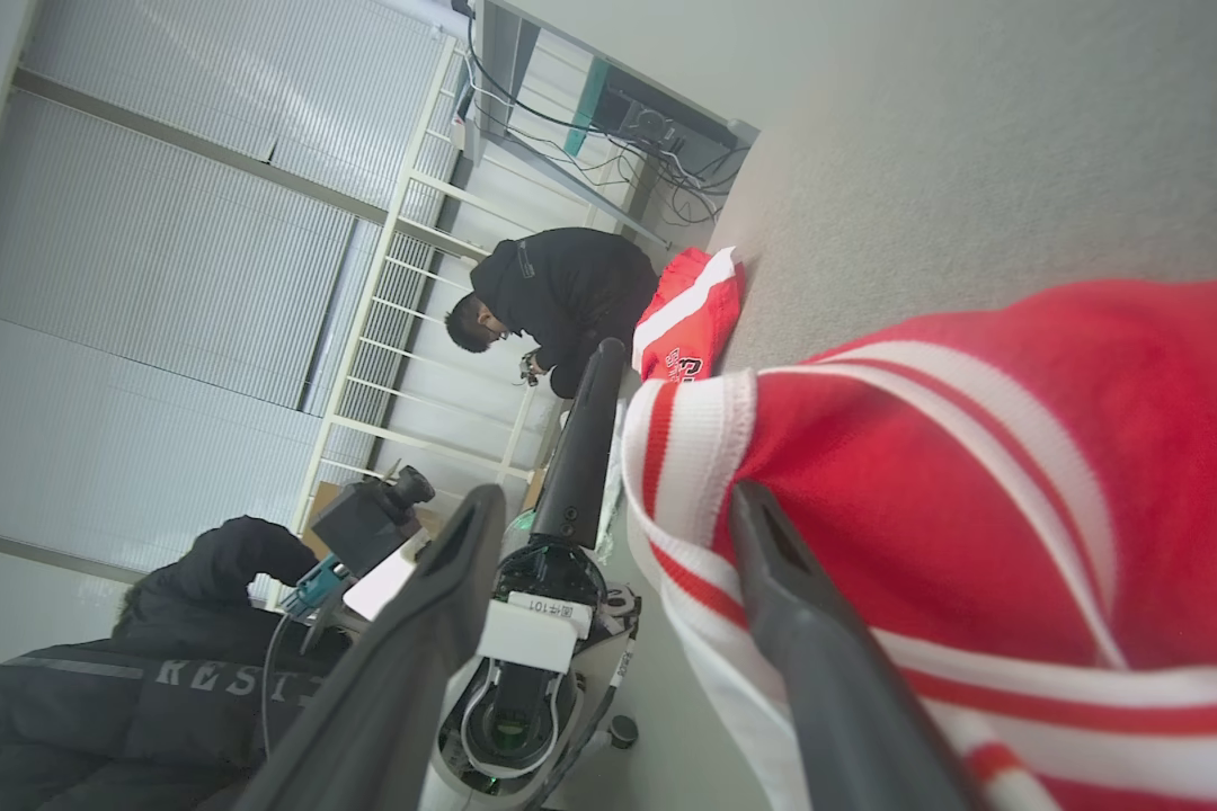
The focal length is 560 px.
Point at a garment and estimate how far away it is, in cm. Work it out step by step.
Position in the image: (563, 283)
Endpoints: (520, 333), (622, 238)
Span in the image = sqrt((622 - 520)^2 + (333 - 238)^2) = 139 px
Physical span ≈ 51.7 cm
Depth = focal length * physical span / span in the image = 560 * 51.7 / 139 = 208.3 cm
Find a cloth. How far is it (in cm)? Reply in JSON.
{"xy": [689, 319], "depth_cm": 47.3}
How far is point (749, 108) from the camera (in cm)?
103.7
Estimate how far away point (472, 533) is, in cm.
9.0
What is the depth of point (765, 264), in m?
0.408
